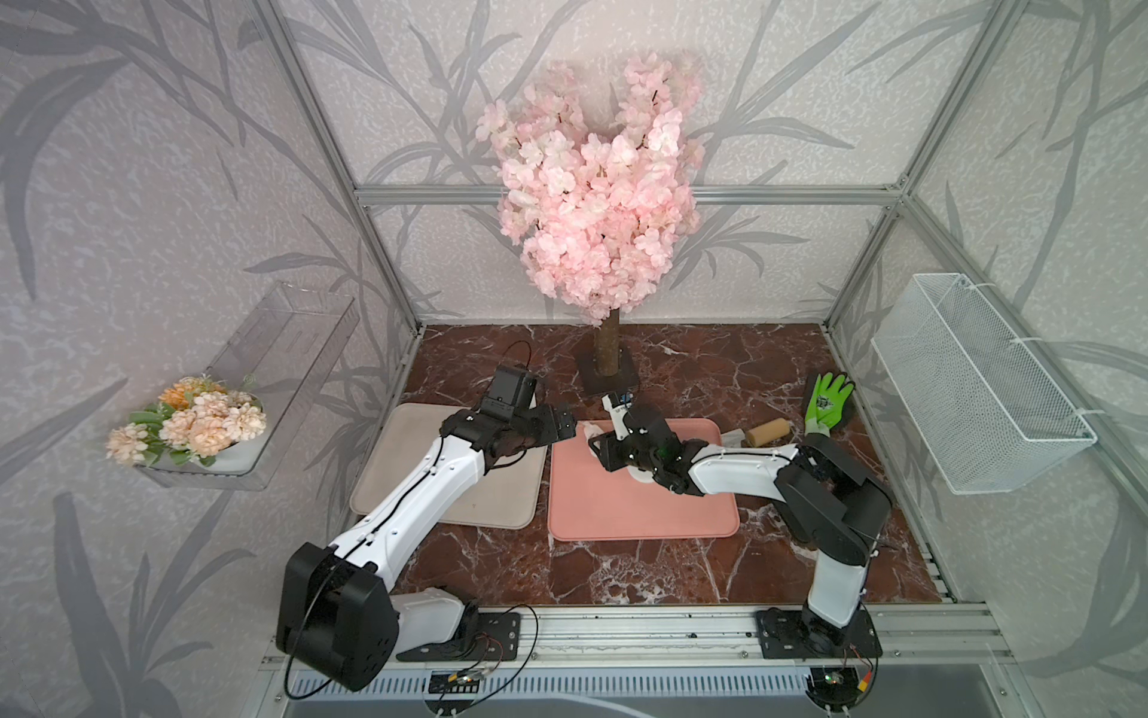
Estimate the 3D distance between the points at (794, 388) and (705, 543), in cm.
46.4
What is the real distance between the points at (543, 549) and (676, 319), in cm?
71.6
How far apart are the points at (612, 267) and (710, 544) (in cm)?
56.2
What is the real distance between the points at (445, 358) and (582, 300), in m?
0.552
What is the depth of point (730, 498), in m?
0.903
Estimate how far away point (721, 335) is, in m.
1.214
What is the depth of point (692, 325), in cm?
122.6
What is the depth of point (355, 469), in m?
0.999
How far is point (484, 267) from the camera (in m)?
1.130
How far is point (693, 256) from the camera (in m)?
1.116
